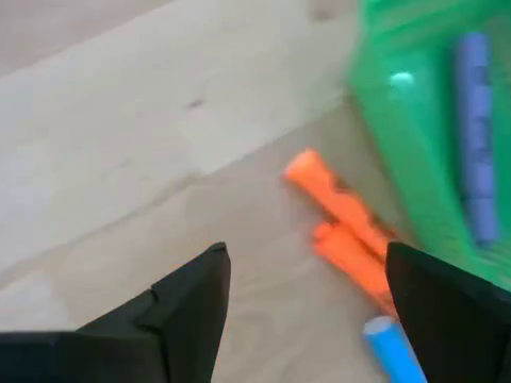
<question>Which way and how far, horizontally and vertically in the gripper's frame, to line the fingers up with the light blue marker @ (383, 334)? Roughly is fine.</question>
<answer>The in-plane displacement from the gripper axis to the light blue marker @ (383, 334) amounts to 2 in to the right and 3 in down.</answer>
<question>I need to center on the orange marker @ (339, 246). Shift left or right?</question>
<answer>In the photo, the orange marker @ (339, 246) is found to the right of the gripper.</answer>
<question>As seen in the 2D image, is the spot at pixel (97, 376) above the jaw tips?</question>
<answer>No.</answer>
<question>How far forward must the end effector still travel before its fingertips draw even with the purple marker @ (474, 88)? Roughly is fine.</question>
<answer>The fingertips would draw even with the purple marker @ (474, 88) after a forward move of 4 in.</answer>
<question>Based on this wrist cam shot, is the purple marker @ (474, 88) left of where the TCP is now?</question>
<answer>No</answer>
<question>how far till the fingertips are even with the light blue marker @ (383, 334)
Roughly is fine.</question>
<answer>Along where the gripper points, the separation between its tips and the light blue marker @ (383, 334) is 2 in.</answer>
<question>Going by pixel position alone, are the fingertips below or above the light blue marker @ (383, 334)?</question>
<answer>The fingertips appear above the light blue marker @ (383, 334) in the image.</answer>
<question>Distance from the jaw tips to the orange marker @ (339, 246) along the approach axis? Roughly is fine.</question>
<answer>Along where the gripper points, the separation between its tips and the orange marker @ (339, 246) is 3 in.</answer>
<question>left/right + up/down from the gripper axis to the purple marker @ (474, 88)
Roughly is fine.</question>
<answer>The sideways and vertical offset from the gripper's axis to the purple marker @ (474, 88) is 4 in to the right and 2 in up.</answer>
